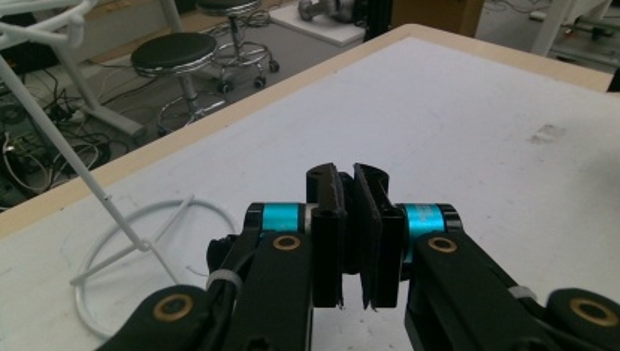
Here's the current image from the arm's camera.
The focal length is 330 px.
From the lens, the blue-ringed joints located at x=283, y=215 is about 0.09 m away.
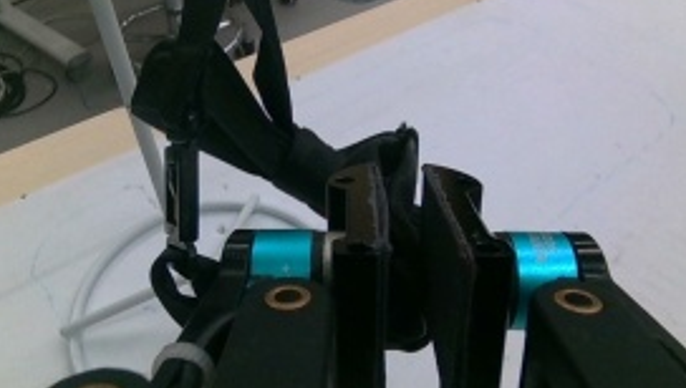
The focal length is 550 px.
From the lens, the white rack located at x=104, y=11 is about 0.14 m away.
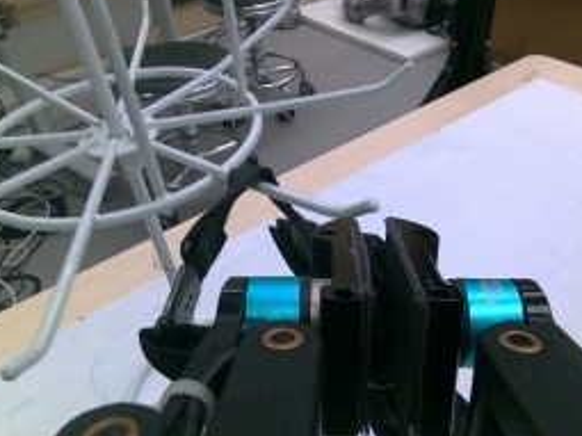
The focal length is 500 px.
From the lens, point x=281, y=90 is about 1.88 m away.
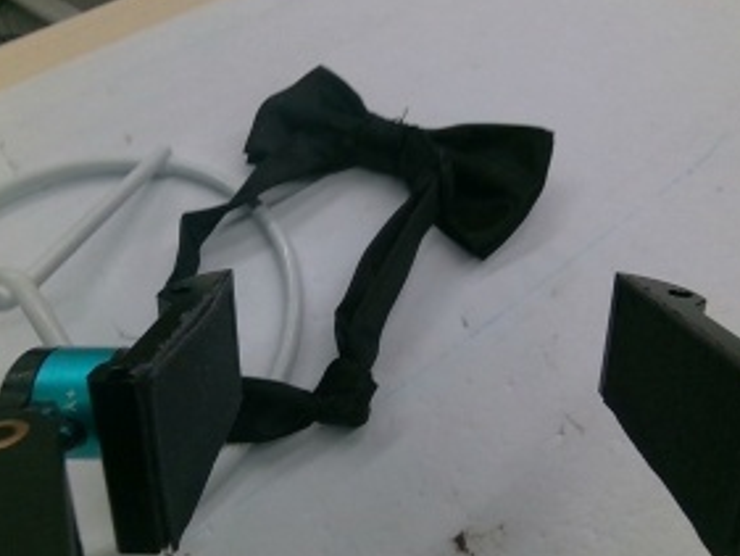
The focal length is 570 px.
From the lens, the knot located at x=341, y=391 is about 0.14 m away.
